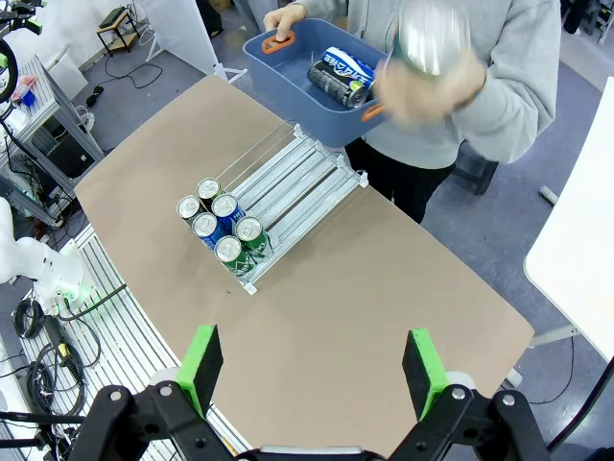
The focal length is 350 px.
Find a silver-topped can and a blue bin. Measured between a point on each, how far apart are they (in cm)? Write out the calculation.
Silver-topped can: pixel (231, 254), depth ≈ 62.4 cm
Blue bin: pixel (293, 90), depth ≈ 55.4 cm
Difference in the image plane ≈ 30.3 cm
Depth difference = 62.4 - 55.4 = 7.0 cm
Straight-line distance = sqrt(difference in the image plane^2 + depth difference^2) = sqrt(30.3^2 + 7.0^2) = 31.1 cm
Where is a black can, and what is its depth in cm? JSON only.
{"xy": [346, 90], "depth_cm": 56.5}
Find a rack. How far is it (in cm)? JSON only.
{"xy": [291, 184], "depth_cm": 82.4}
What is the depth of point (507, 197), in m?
1.725
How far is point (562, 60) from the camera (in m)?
2.111
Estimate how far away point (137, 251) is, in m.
0.807
